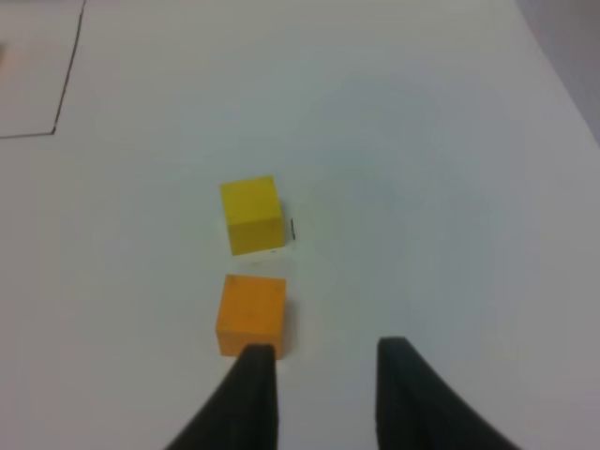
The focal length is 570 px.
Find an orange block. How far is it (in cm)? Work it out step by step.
Pixel: (253, 302)
Endpoints: (218, 314), (283, 318)
Size in pixels = √((283 − 218)² + (318 − 314)²) = 65 px
Physical size ≈ 4.1 cm
Depth = focal length × physical size / size in pixels = 570 × 4.1 / 65 = 36.0 cm
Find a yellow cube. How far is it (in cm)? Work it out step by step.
Pixel: (250, 202)
Endpoints: (247, 180), (259, 249)
Size in pixels = √((259 − 247)² + (249 − 180)²) = 70 px
Physical size ≈ 5.3 cm
Depth = focal length × physical size / size in pixels = 570 × 5.3 / 70 = 43.2 cm
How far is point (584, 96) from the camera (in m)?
0.55
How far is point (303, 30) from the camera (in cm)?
62.1
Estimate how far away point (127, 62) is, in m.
0.58
